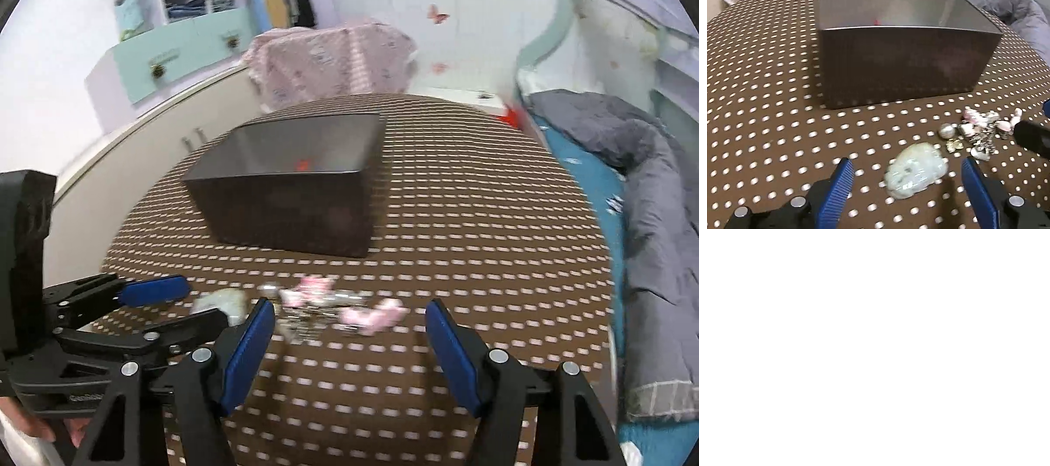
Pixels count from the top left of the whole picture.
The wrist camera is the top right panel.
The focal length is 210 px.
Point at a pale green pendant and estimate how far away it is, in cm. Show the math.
Position in the image: (915, 176)
Edges: (901, 151), (926, 188)
Size in pixels = sqrt((926 - 901)^2 + (188 - 151)^2) = 45 px
Actual size: about 2.8 cm
Depth = focal length * actual size / size in pixels = 210 * 2.8 / 45 = 13.1 cm
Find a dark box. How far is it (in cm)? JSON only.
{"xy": [903, 44], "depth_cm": 12.6}
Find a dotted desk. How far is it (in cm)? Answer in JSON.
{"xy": [737, 136], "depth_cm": 11.4}
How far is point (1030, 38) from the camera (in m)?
0.74
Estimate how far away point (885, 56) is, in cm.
13.0
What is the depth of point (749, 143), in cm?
11.4
